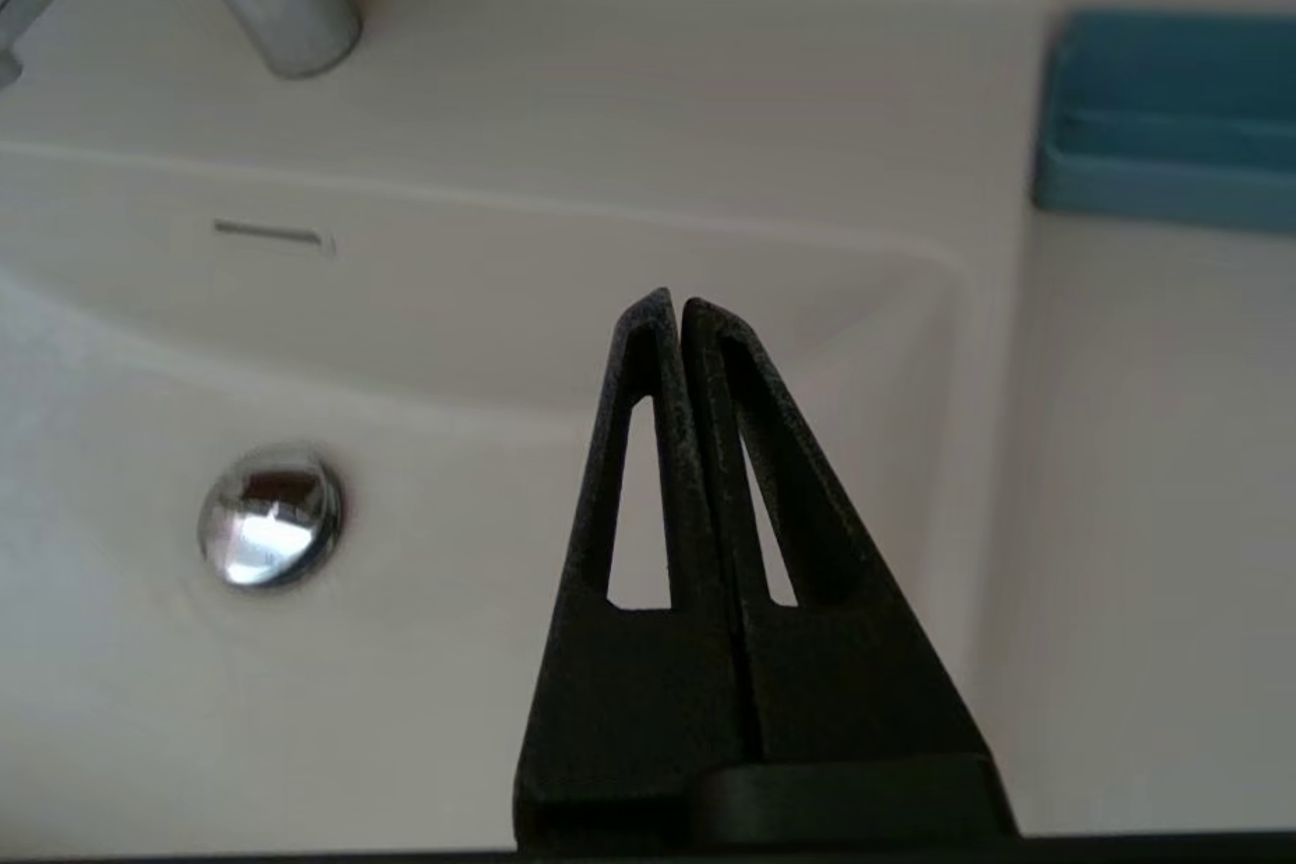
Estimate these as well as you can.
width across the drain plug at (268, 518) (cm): 7
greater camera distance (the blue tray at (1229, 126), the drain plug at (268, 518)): drain plug
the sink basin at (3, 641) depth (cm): 43
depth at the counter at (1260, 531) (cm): 29
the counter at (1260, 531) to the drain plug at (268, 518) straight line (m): 0.40
